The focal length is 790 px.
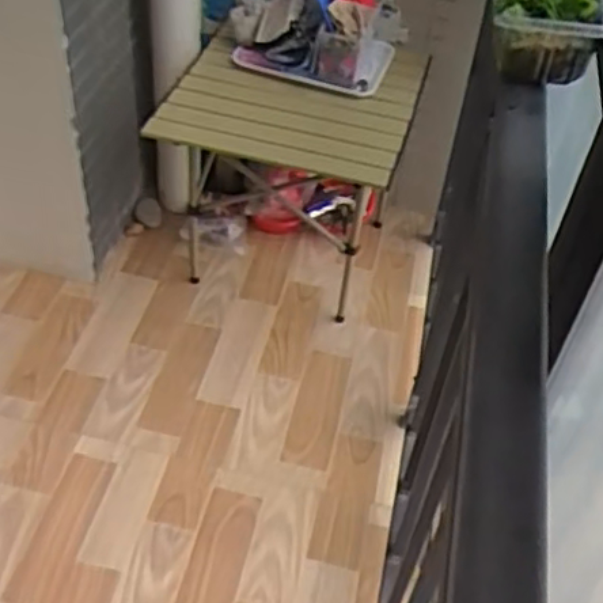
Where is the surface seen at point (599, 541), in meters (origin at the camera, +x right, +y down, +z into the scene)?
(0.405, 0.325, 1.075)

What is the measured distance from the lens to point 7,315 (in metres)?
1.779

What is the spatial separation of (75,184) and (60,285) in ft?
1.041

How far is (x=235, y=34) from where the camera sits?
1.683 metres

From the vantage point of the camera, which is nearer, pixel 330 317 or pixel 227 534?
pixel 227 534

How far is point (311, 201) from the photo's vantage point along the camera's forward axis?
1949 mm

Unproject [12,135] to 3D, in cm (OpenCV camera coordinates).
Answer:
(-60.7, -35.0, 166.9)

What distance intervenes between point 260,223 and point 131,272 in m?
0.349

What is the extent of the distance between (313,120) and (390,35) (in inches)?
13.85

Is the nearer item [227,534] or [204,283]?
[227,534]

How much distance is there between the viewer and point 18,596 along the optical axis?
138.9 centimetres

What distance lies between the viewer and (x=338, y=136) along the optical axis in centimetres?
160.5

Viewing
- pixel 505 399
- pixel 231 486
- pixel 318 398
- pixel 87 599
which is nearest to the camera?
pixel 505 399

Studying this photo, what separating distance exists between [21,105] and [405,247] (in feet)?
3.319

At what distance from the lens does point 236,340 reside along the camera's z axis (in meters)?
1.814

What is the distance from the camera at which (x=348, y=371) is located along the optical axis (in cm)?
179.6

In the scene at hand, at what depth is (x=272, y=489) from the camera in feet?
5.126

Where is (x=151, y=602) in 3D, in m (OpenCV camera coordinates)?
(-0.263, 0.527, 1.415)

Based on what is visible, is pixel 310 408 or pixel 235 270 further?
pixel 235 270

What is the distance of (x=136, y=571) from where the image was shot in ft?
4.746

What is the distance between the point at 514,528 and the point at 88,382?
1315mm

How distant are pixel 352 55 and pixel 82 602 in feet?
3.738

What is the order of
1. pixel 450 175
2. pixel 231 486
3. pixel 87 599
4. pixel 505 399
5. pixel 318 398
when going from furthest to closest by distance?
pixel 450 175 > pixel 318 398 > pixel 231 486 > pixel 87 599 > pixel 505 399
